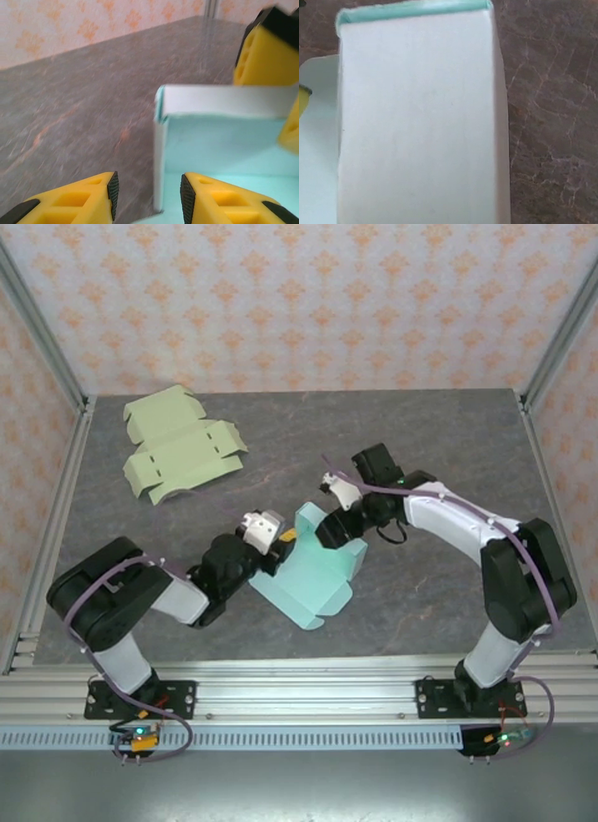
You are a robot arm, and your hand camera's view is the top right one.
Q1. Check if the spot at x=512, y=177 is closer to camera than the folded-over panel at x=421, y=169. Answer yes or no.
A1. No

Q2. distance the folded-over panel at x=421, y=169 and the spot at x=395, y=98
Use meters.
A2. 0.018 m

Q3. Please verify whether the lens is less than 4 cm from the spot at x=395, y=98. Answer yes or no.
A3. No

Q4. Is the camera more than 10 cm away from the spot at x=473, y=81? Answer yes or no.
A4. No

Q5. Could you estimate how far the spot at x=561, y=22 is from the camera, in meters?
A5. 0.176 m

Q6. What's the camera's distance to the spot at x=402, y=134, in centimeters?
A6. 7.6 cm

